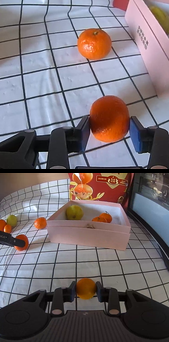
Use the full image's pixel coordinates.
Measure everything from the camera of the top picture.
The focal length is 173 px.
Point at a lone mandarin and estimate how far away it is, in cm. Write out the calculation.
Pixel: (94, 43)
Edge pixels: (77, 44), (111, 44)
Apparent size = 111 - 77 = 34 px
True size ≈ 4.6 cm
Depth = focal length * true size / apparent size = 173 * 4.6 / 34 = 23.4 cm
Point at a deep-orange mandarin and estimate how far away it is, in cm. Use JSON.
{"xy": [108, 117], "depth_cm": 13.0}
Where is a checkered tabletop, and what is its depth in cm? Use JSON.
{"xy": [15, 88], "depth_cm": 19.0}
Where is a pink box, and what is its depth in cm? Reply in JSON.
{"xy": [158, 46], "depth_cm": 22.4}
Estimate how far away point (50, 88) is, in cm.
20.2
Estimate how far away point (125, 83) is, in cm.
23.2
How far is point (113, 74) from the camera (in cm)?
23.7
